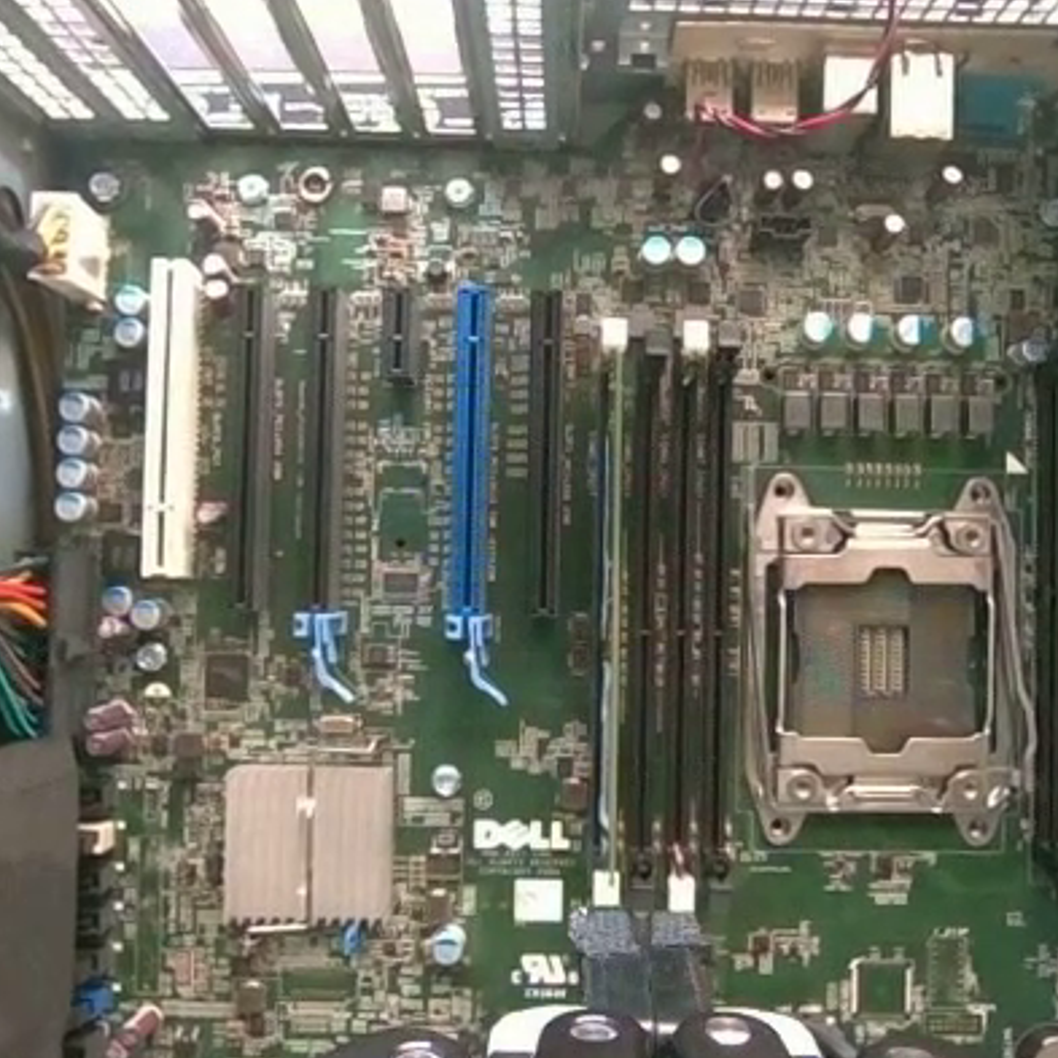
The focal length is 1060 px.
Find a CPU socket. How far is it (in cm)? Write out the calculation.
Position in the image: (884, 633)
Opposite edges: (883, 512), (883, 811)
Apparent size = 811 - 512 = 299 px
Real size: about 8.4 cm
Depth = focal length * real size / apparent size = 1060 * 8.4 / 299 = 29.8 cm
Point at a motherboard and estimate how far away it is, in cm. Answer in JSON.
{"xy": [566, 512], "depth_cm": 30.2}
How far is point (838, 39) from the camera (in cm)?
27.7
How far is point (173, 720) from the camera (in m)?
0.30
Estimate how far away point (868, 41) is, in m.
0.28
